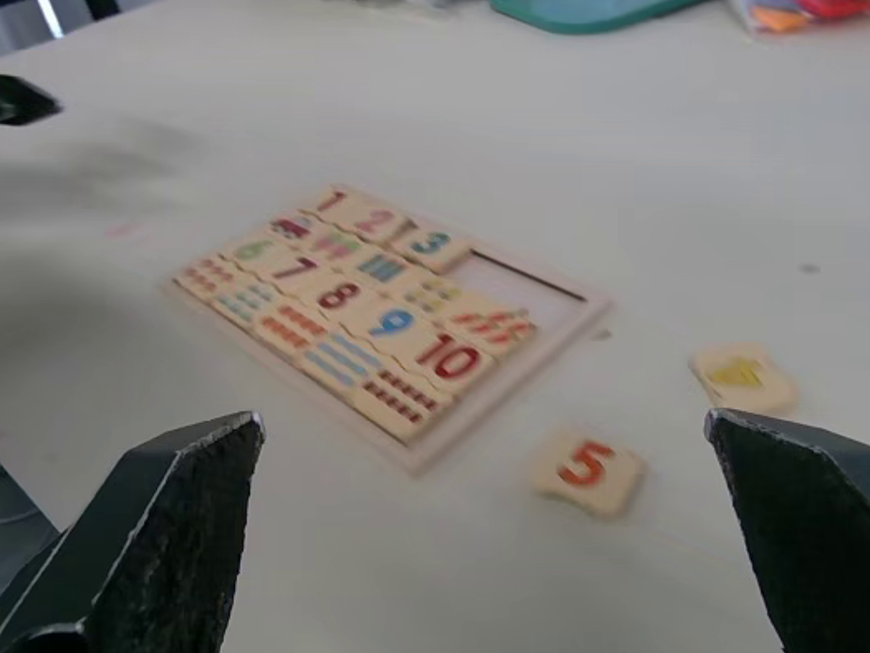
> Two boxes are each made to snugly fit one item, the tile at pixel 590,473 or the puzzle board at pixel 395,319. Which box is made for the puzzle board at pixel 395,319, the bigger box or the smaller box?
the bigger box
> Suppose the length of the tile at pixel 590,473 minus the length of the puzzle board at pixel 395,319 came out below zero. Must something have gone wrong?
no
